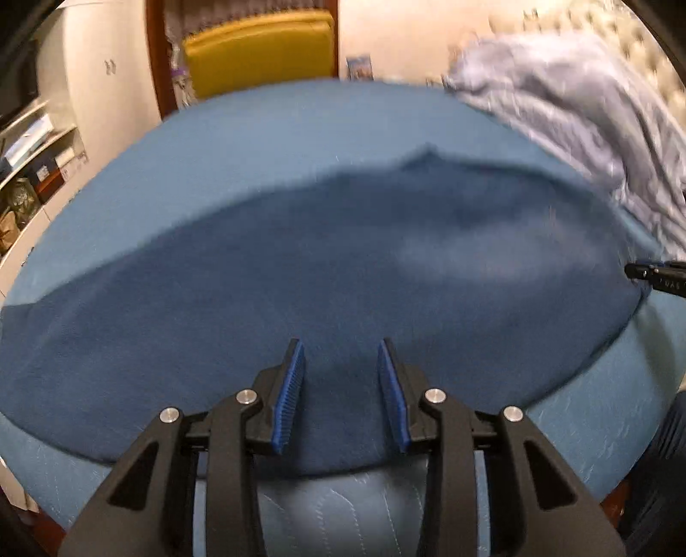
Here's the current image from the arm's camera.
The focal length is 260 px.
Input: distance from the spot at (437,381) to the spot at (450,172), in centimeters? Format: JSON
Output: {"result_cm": 24.8}
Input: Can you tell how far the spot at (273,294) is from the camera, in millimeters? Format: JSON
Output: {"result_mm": 173}
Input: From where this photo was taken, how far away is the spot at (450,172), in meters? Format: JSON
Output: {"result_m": 0.276}
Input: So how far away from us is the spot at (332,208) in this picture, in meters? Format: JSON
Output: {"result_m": 0.237}
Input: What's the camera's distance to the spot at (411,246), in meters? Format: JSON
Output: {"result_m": 0.204}
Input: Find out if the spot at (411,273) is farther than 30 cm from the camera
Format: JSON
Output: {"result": false}
